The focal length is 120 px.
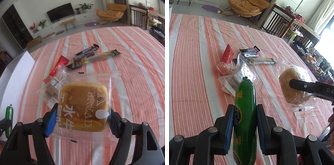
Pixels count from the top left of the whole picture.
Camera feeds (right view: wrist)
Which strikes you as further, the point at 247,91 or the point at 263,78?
the point at 263,78

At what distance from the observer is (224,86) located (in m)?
0.27

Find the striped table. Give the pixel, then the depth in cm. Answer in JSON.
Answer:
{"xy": [183, 80], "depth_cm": 24.1}

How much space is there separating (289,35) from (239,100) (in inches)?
91.59

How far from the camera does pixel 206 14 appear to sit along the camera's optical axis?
1750mm

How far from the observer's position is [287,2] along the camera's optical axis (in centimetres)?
217.6

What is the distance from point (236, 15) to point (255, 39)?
6.945 ft

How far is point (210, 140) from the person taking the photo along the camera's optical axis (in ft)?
0.22

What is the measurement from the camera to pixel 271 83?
16.13 inches

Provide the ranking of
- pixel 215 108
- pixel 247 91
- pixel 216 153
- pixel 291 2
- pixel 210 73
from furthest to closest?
1. pixel 291 2
2. pixel 210 73
3. pixel 215 108
4. pixel 247 91
5. pixel 216 153

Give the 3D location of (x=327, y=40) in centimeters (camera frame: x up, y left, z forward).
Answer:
(122.5, -232.4, 277.2)

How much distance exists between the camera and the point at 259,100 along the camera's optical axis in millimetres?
326

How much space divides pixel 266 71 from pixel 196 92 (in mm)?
280

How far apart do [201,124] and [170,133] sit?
0.220ft

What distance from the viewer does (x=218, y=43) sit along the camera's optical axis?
41.1cm

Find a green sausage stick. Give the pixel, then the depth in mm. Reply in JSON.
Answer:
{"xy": [245, 114], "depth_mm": 108}

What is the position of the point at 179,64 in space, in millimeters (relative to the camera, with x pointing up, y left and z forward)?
(46, 192, 262)

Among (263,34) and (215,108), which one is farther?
(263,34)

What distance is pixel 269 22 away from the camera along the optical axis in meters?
2.32
